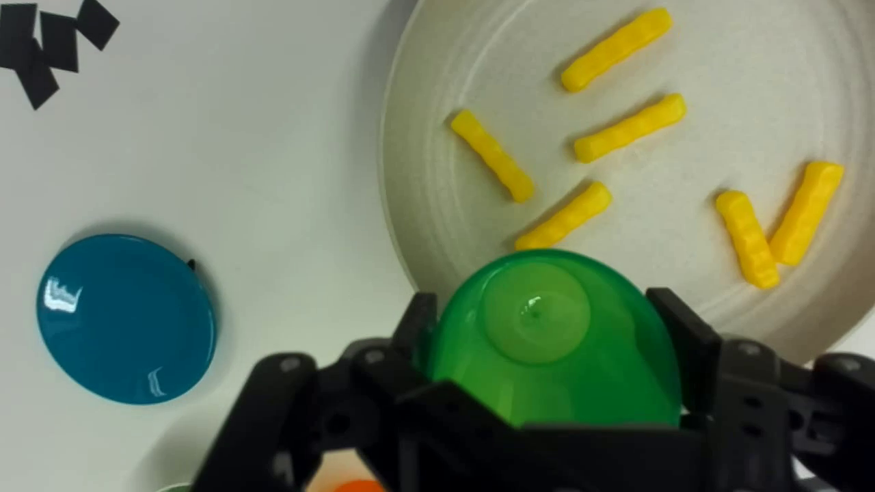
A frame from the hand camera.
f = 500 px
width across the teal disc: 0.100 meters
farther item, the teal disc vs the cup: the teal disc
